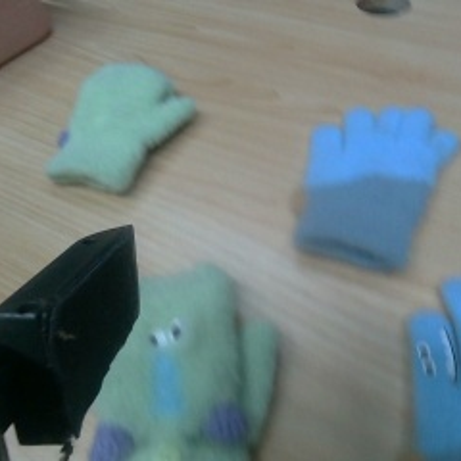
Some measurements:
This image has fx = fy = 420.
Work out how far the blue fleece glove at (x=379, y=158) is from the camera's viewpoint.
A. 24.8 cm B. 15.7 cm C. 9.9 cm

A.

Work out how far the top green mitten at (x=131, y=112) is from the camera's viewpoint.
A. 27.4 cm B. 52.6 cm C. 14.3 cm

A.

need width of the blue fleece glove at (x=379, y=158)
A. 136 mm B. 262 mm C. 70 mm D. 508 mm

C.

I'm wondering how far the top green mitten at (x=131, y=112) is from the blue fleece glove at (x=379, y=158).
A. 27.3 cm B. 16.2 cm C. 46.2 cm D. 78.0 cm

B.

